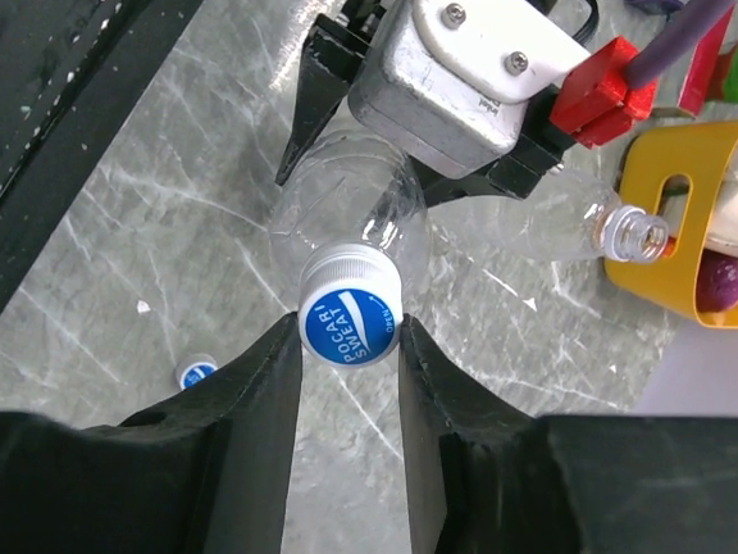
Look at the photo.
Width of the blue Pocari Sweat cap please. Tell me briefly. Maybe 2.7 cm.
Which has the larger depth value, the bench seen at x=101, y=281 or the blue Pocari Sweat cap? Answer in a sentence. It's the bench.
